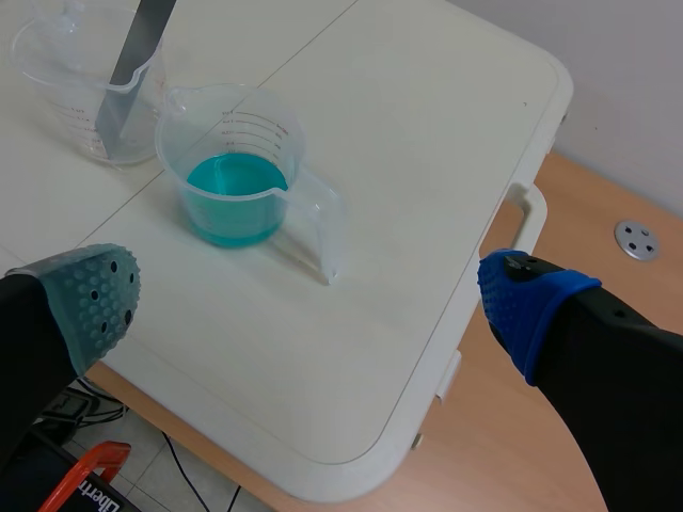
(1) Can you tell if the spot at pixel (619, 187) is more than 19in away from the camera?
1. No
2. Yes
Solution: 2
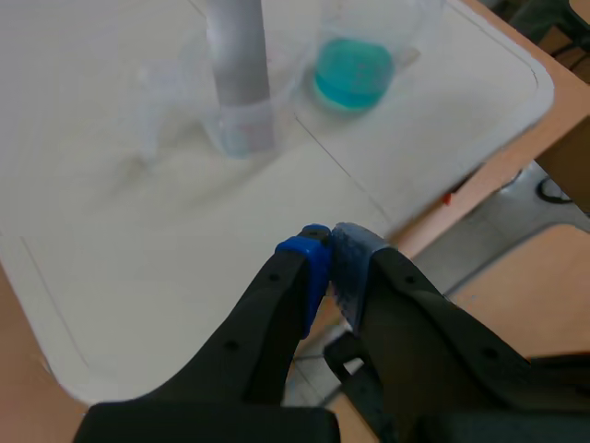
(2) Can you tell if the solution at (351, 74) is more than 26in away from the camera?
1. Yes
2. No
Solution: 2
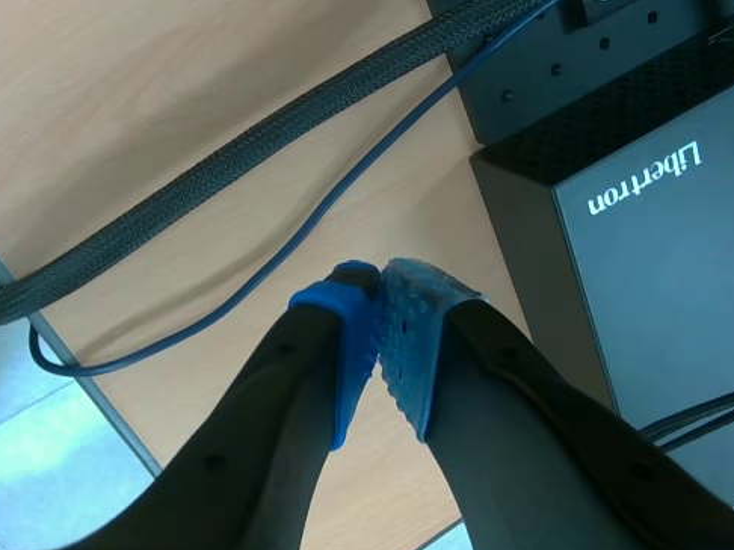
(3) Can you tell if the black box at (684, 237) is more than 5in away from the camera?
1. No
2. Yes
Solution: 2
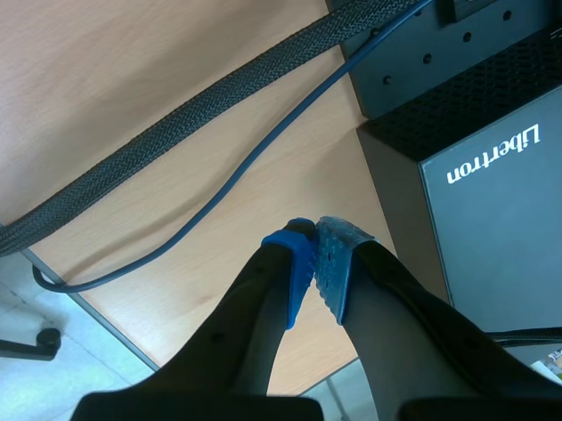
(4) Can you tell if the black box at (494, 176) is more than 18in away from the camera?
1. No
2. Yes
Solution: 1
